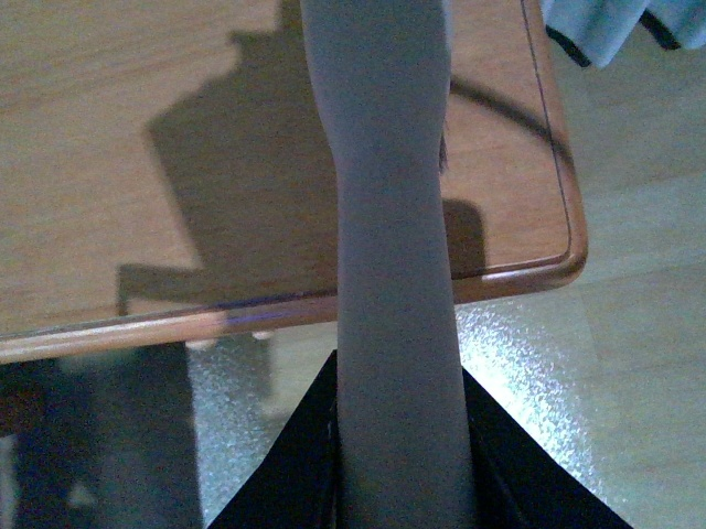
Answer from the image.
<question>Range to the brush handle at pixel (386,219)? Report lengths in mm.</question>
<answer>86 millimetres</answer>
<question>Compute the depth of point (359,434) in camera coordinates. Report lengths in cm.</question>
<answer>7.3 centimetres</answer>
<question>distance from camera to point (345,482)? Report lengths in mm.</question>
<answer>73 millimetres</answer>
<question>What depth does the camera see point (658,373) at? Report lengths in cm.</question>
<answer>59.5 centimetres</answer>
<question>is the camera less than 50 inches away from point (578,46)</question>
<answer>yes</answer>
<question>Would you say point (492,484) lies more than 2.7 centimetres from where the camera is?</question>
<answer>yes</answer>
